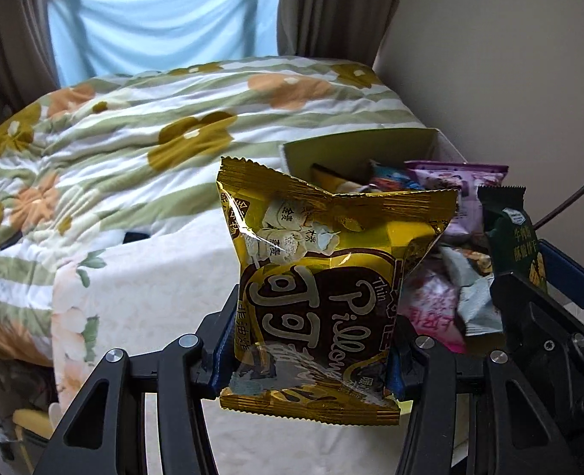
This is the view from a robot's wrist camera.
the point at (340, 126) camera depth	0.793 m
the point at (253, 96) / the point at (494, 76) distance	0.819 m
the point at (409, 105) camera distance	1.024 m
